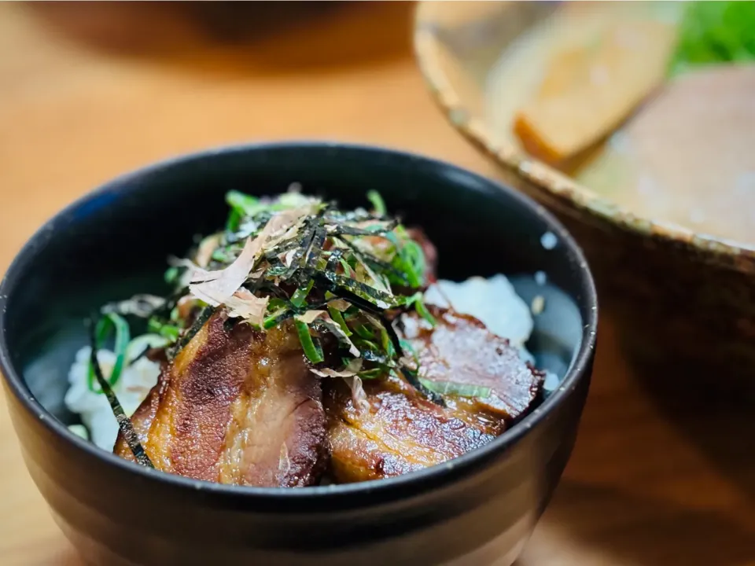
**Question:** Measure the width of the chopped green onion at pixel 118,348 from the image. Answer in a sentence.
**Answer:** The chopped green onion at pixel 118,348 measures 0.3 inches across.

**Question:** Length of the green herb garnish at pixel 307,281 (longest side)? Answer in a sentence.
**Answer:** Taking its longest dimension, the green herb garnish at pixel 307,281 measures about 1.8 inches.

**Question:** Of the chopped green onion at pixel 118,348 and the glazed pork slice at pixel 422,420, which sits deeper in the scene? Answer in a sentence.
**Answer:** Of the chopped green onion at pixel 118,348 and the glazed pork slice at pixel 422,420, the one farther from the camera is the chopped green onion.

